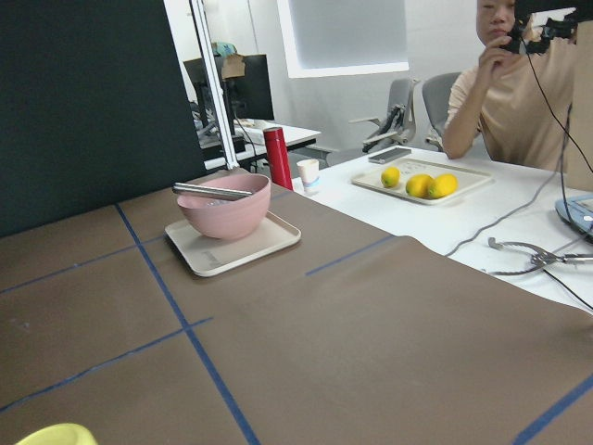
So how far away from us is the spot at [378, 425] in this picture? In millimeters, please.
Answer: The depth at the spot at [378, 425] is 425 mm.
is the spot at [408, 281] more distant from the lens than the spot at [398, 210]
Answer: no
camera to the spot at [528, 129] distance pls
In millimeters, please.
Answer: The z-distance from the camera to the spot at [528, 129] is 1367 mm.
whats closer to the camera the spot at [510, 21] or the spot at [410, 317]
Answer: From the camera's viewpoint, the closer of the spot at [510, 21] and the spot at [410, 317] is the spot at [410, 317].
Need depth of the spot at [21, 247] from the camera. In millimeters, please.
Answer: Relative to the camera, the spot at [21, 247] sits at a depth of 1096 mm.
